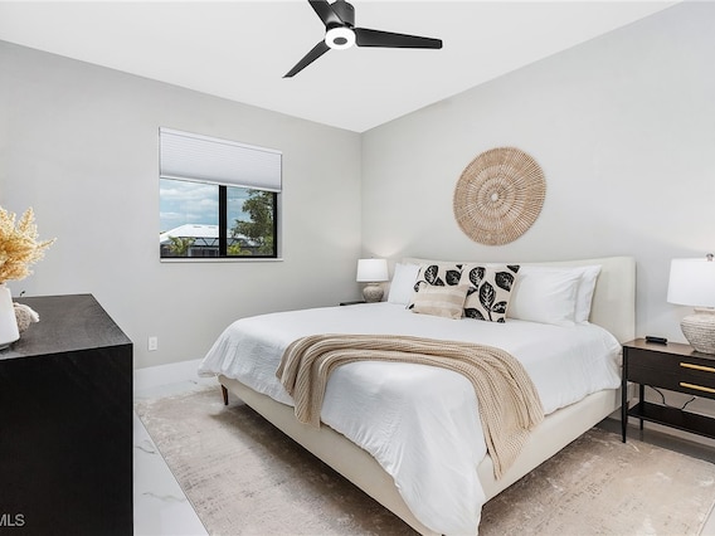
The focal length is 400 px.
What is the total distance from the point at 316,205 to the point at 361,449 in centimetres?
316

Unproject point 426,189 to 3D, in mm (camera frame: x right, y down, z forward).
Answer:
(684, -792, 4015)

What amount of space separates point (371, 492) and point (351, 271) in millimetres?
3288

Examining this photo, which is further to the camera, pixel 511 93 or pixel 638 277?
pixel 511 93

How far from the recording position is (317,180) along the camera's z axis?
14.4 feet

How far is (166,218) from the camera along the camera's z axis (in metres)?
3.53

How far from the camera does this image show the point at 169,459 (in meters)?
2.09

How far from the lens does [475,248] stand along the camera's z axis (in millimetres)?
3579

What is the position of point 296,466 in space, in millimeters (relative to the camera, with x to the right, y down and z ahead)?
(-319, 1029, 2045)

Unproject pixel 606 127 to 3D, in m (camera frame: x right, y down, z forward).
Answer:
(1.71, -0.97, 2.81)

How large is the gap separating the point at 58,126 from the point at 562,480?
396 centimetres

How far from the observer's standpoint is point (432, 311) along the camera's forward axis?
293 cm

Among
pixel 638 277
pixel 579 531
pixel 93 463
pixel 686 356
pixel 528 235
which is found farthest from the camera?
pixel 528 235

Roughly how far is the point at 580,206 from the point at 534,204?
0.33 meters

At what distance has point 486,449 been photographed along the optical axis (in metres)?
1.54

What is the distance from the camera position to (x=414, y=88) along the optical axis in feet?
11.7

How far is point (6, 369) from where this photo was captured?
81 cm

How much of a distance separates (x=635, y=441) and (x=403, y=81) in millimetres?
3069

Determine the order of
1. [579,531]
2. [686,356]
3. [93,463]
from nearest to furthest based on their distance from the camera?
[93,463] < [579,531] < [686,356]

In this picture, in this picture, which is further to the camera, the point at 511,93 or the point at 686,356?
the point at 511,93

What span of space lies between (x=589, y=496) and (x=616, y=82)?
2.56 meters

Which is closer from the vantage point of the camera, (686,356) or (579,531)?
(579,531)

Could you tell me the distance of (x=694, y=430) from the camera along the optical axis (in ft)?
7.16
